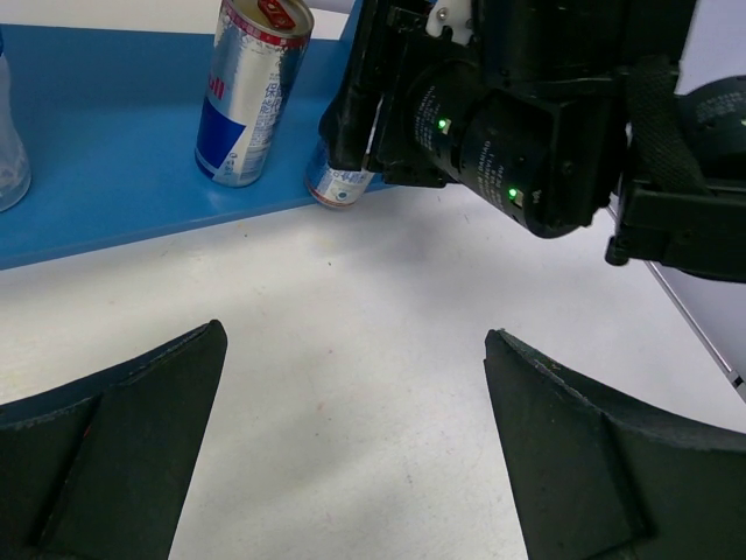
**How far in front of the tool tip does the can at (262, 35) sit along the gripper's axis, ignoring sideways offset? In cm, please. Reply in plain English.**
17.6 cm forward.

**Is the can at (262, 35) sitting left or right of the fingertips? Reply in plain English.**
Left, as far as I can tell.

